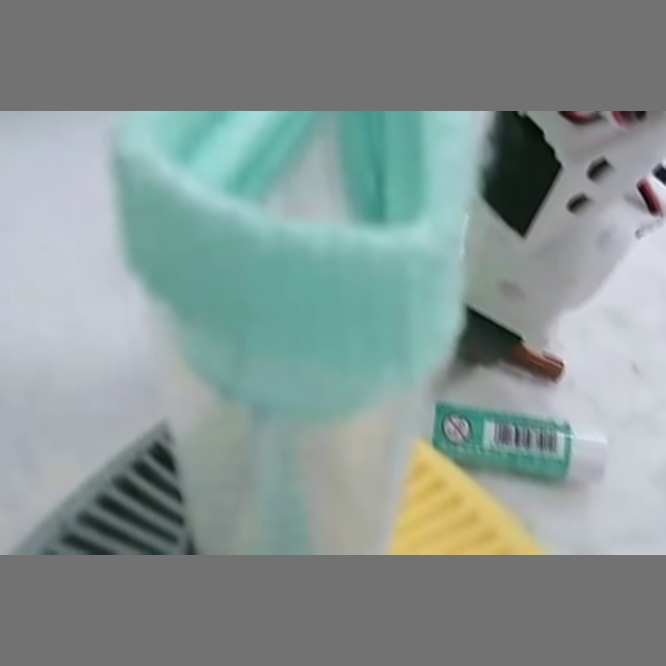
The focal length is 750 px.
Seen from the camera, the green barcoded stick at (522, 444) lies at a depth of 26.3 centimeters.
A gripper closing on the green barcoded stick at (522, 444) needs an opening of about 2.0 centimeters.
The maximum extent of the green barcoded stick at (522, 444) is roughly 6.3 centimeters.
